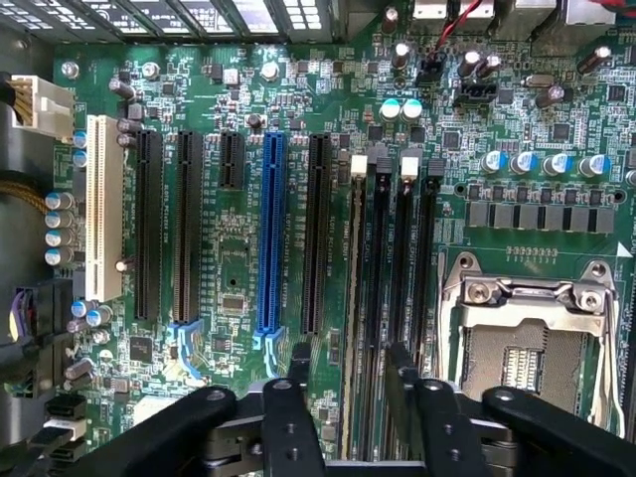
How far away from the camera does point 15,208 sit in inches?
7.15

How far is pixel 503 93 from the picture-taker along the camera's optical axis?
0.17 m

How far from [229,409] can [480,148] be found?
0.478 ft

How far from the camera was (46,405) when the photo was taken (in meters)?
0.20

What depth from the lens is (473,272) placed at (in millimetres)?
174

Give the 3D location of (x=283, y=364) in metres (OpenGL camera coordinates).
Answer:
(-0.016, -0.058, -0.188)

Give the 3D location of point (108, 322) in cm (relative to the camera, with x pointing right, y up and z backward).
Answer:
(-10.6, -4.0, -19.7)

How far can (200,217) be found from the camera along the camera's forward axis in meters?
0.19

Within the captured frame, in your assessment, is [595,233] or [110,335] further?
[110,335]

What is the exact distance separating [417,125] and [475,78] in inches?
1.23

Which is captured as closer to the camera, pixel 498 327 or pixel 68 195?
pixel 498 327

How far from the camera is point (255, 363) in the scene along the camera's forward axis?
190 millimetres

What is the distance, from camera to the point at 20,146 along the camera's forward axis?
0.18 m

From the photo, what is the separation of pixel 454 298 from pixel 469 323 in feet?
0.04

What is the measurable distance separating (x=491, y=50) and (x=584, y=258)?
99 mm

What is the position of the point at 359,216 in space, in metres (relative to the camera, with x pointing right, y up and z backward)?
(0.019, 0.012, -0.175)

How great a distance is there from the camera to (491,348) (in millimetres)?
173

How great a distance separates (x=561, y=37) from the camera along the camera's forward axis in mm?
150

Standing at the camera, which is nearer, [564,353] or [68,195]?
[564,353]

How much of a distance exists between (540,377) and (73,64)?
0.863ft

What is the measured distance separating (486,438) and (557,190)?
0.12 metres
